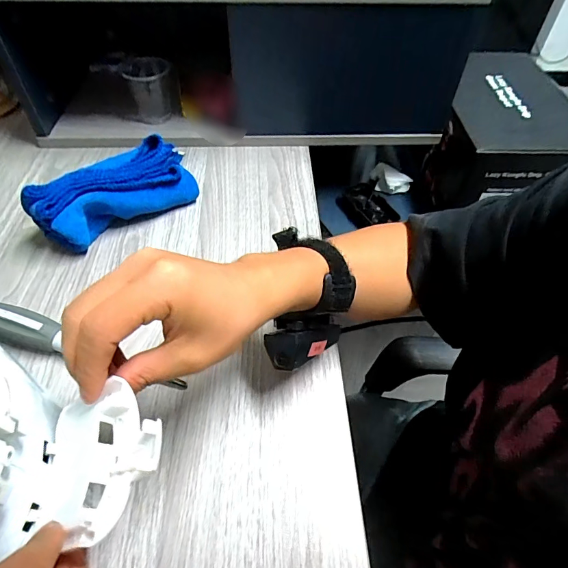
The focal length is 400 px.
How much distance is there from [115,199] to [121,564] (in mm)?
345

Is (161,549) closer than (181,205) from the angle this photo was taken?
Yes

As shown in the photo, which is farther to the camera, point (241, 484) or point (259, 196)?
point (259, 196)

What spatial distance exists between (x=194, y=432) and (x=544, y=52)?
2416mm

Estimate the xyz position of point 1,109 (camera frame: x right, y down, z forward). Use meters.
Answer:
(-0.436, -0.269, 0.614)

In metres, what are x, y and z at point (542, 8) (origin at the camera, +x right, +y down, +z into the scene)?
(1.139, -1.215, 1.752)

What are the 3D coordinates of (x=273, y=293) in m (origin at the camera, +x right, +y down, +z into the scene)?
(-0.007, 0.006, 0.254)

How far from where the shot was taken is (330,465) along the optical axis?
319 mm

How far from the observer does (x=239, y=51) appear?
0.534 meters

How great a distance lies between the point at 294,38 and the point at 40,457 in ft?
1.714

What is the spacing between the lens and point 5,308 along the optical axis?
0.369 meters

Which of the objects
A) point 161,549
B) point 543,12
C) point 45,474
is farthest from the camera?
point 543,12

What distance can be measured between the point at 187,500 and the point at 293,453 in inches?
3.44

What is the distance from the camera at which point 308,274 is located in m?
0.277

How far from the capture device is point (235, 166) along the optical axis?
562 millimetres

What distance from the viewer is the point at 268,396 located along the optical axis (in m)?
0.352

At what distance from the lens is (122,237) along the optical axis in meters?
0.475

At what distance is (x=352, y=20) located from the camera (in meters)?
0.479

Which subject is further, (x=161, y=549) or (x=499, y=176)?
(x=499, y=176)

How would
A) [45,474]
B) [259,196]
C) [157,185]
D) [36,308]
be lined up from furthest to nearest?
[259,196] → [157,185] → [36,308] → [45,474]

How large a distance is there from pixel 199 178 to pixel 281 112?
188 mm

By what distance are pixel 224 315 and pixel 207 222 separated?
0.956 ft

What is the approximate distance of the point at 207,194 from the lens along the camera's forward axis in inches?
20.42
